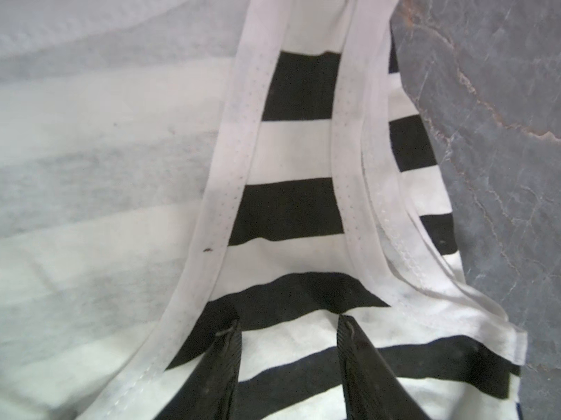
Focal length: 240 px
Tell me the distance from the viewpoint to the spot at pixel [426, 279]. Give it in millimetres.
110mm

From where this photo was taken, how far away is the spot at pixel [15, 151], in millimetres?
73mm

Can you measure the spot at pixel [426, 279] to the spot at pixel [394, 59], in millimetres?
94mm

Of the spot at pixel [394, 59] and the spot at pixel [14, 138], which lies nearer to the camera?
The spot at pixel [14, 138]

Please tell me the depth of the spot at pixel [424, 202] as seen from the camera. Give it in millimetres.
108mm

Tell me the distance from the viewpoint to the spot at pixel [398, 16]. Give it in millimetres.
95mm

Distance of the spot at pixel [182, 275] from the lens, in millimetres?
90mm

